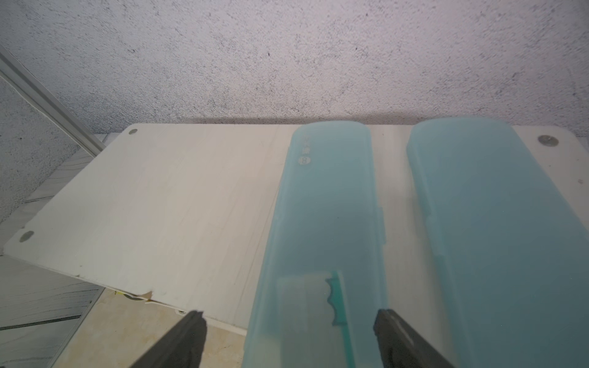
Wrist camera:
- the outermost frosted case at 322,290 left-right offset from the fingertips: Right by 18 mm.
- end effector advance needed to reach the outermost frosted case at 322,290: 24 mm.
